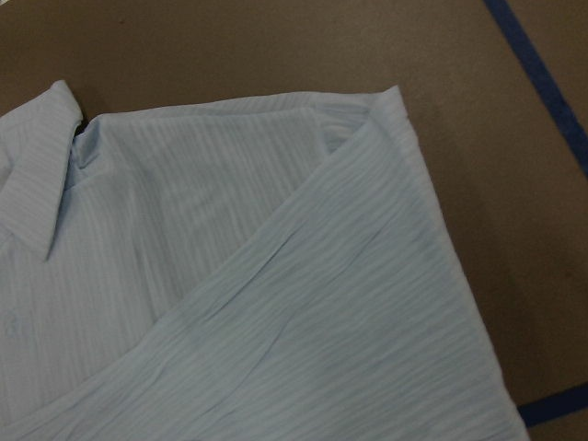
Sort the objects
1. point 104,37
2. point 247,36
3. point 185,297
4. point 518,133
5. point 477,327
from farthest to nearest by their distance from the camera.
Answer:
point 104,37
point 247,36
point 185,297
point 518,133
point 477,327

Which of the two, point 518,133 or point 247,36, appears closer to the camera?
point 518,133

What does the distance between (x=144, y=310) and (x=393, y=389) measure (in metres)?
0.154

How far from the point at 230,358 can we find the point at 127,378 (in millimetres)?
69

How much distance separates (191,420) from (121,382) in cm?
5.2

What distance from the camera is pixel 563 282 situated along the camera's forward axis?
203 mm

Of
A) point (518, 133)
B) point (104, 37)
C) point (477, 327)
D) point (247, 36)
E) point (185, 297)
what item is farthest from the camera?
point (104, 37)

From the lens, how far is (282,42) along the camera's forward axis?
26.8 cm

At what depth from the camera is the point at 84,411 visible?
262 mm

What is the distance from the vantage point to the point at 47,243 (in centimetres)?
29.1

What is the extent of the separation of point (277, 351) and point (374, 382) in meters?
0.054

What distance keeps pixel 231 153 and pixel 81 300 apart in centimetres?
13.7

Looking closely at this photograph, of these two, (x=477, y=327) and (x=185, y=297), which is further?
(x=185, y=297)

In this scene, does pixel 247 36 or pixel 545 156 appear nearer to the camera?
pixel 545 156

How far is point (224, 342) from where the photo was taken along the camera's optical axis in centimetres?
24.3

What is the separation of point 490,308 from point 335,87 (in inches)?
5.88

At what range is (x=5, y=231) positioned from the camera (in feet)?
0.994

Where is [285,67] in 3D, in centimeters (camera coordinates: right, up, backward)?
(-0.5, 9.5, -26.5)

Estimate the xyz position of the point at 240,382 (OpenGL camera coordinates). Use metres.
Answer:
(-0.030, -0.090, -0.237)

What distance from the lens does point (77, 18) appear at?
317 mm

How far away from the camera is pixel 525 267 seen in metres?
0.209

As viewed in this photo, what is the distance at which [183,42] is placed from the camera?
0.288 metres

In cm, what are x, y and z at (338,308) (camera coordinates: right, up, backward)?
(2.4, -4.7, -22.7)
